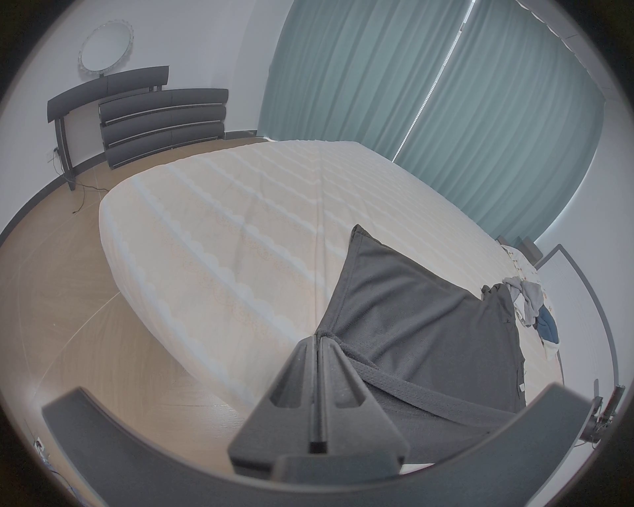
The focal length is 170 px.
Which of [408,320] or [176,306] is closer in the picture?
[176,306]

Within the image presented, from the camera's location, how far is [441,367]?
0.164 meters

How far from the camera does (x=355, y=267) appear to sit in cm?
24.9

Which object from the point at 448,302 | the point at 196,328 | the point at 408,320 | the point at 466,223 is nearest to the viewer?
the point at 196,328

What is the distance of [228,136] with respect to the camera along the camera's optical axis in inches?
65.49

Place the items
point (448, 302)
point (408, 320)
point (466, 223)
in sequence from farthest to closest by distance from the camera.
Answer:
1. point (466, 223)
2. point (448, 302)
3. point (408, 320)

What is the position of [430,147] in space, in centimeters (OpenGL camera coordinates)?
(97.7, 89.9, -114.4)

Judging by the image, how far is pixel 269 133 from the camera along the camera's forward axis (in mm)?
1856

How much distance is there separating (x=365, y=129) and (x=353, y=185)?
4.307ft

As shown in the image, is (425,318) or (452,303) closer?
(425,318)

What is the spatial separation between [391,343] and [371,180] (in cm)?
55.2

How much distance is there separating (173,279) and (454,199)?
185.1cm

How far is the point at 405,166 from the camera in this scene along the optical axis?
132.9cm

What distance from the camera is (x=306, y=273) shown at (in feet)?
0.723

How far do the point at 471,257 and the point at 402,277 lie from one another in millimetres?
454

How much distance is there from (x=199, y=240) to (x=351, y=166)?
23.43 inches

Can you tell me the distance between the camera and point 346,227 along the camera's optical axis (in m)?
0.322

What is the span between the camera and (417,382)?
14.5 cm

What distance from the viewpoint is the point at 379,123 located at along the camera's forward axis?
1.245 metres

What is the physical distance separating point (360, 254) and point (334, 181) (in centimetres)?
27.4

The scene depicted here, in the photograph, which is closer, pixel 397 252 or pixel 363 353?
pixel 363 353

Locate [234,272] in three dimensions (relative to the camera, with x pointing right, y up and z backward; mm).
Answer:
(-94, -22, -186)

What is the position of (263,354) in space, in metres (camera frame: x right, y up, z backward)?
(-0.049, -0.096, -0.144)
